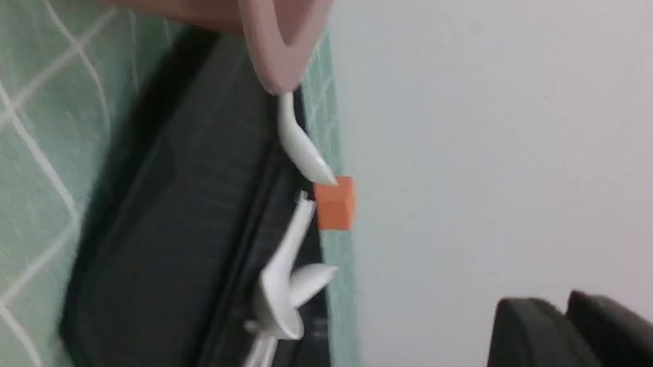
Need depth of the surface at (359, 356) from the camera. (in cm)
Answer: The depth is 97.0cm.
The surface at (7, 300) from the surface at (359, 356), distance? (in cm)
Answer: Looks like 78.3cm.
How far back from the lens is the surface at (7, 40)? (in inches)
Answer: 8.5in from the camera.
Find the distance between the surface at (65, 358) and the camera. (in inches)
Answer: The depth is 10.2in.
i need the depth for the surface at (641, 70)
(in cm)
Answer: Maybe 64.3cm.
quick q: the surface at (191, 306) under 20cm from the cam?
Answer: Nope.
